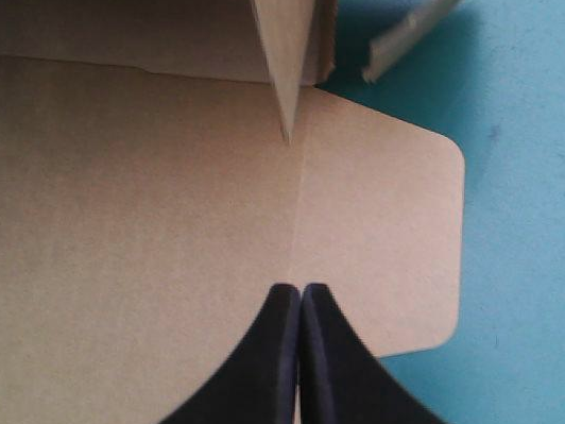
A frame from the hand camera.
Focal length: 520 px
distance camera the spot at (96, 300)
Options: 16.7 cm | 32.7 cm
Answer: 32.7 cm
How much distance separates the camera from the spot at (370, 419)?
Options: 7.0 cm | 31.6 cm | 67.0 cm | 14.9 cm
Answer: 7.0 cm
So how far away from us is the spot at (123, 395) in this picture?
Options: 31.3 cm | 19.0 cm | 11.5 cm | 51.7 cm
Answer: 31.3 cm
I'm wondering how far the spot at (518, 343) is from the spot at (370, 419).
Options: 24.7 cm | 49.1 cm
Answer: 24.7 cm
Estimate depth: the spot at (27, 362).
Options: 32.6 cm | 54.2 cm
Answer: 32.6 cm
Range to the spot at (74, 271)?
Options: 77.7 cm | 33.3 cm | 50.9 cm | 118.7 cm
Answer: 33.3 cm
does the spot at (134, 106) sit closer to the lens than the spot at (518, 343) does
Options: No | Yes
Answer: No
